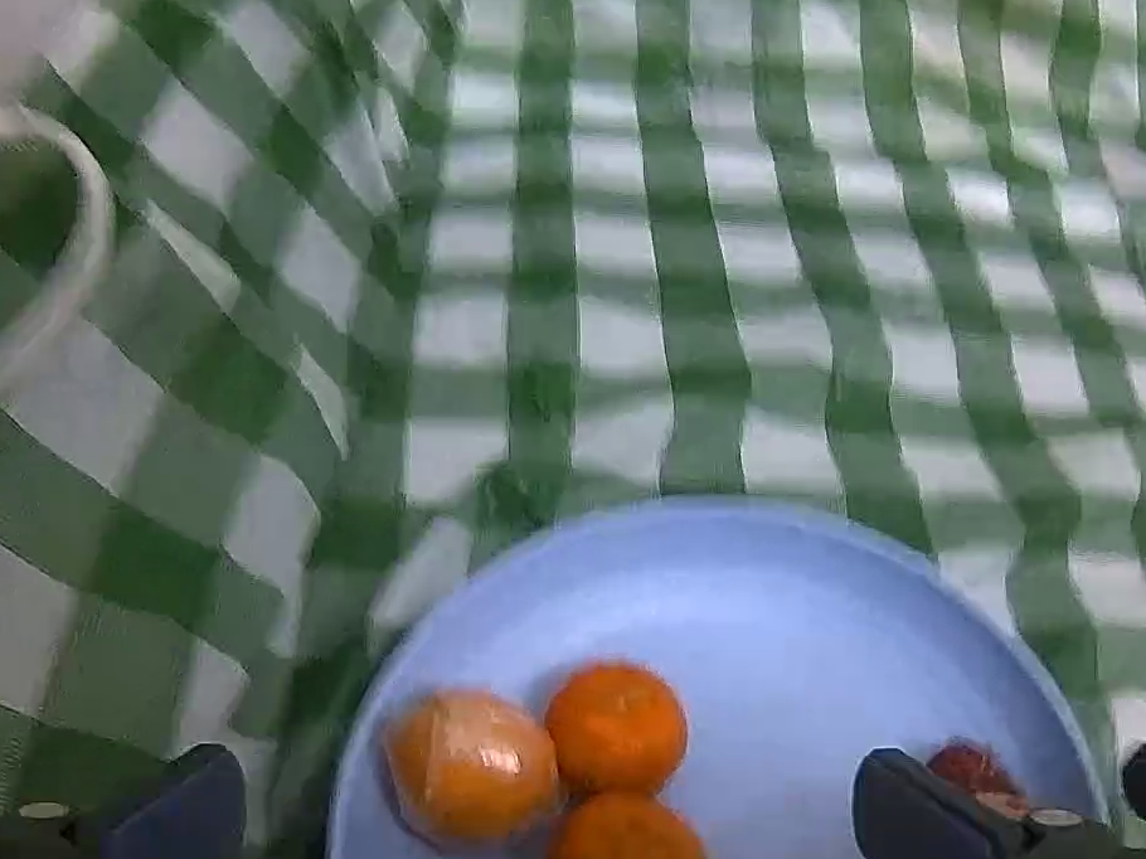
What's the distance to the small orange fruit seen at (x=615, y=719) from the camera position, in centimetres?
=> 22.7 cm
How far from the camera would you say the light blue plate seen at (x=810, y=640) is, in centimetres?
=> 26.3 cm
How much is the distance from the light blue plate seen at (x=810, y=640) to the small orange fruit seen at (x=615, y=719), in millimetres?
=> 71 mm
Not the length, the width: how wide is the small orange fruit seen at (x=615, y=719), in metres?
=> 0.035 m
